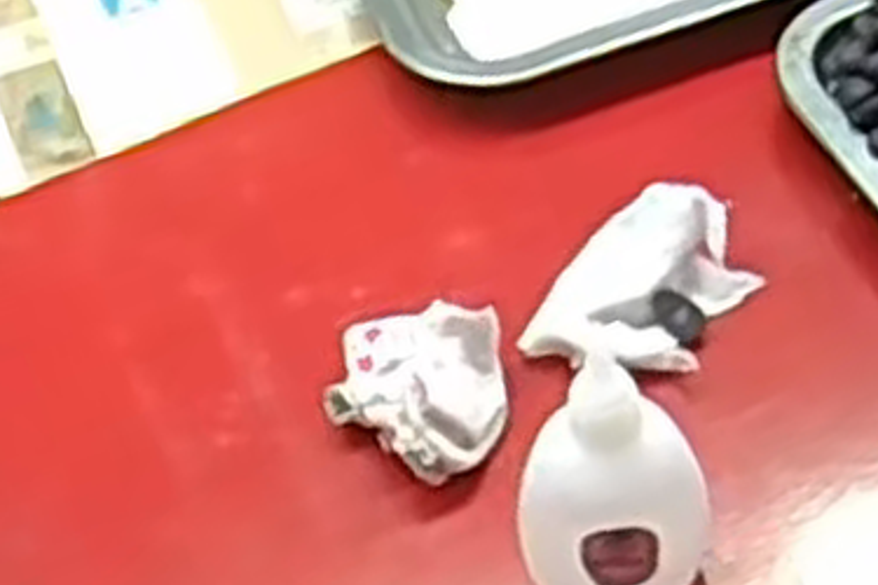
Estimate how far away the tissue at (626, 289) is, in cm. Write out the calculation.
Endpoints: (713, 195), (571, 366)
Physical span ≈ 6.4 cm
Apparent span = sqrt((713 - 571)^2 + (366 - 195)^2) = 222 px
Focal length ≈ 1710 px
Depth = focal length * physical span / apparent span = 1710 * 6.4 / 222 = 49.3 cm
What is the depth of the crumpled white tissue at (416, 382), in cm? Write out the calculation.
Endpoints: (439, 300), (439, 488)
Physical span ≈ 5.1 cm
Apparent span = 488 - 300 = 188 px
Depth = focal length * physical span / apparent span = 1710 * 5.1 / 188 = 46.4 cm
